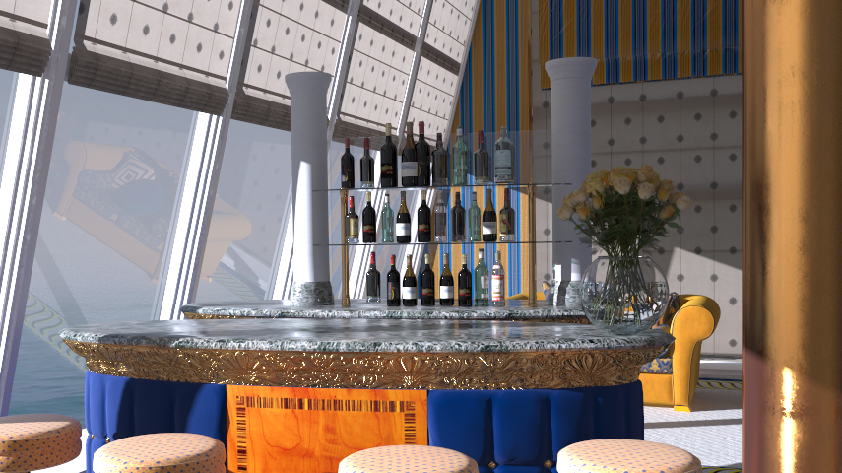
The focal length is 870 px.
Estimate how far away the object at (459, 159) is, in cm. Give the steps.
Edges: (460, 126), (459, 185)
Real size: about 27.1 cm
Apparent size = sqrt((460 - 459)^2 + (185 - 126)^2) = 59 px
Depth = focal length * real size / apparent size = 870 * 27.1 / 59 = 399.6 cm
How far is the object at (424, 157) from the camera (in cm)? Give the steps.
Edges: (423, 121), (423, 187)
Real size: about 30.5 cm
Apparent size = 187 - 121 = 66 px
Depth = focal length * real size / apparent size = 870 * 30.5 / 66 = 402.0 cm
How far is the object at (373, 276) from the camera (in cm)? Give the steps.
Edges: (373, 250), (373, 303)
Real size: about 24.7 cm
Apparent size = 303 - 250 = 53 px
Depth = focal length * real size / apparent size = 870 * 24.7 / 53 = 405.5 cm
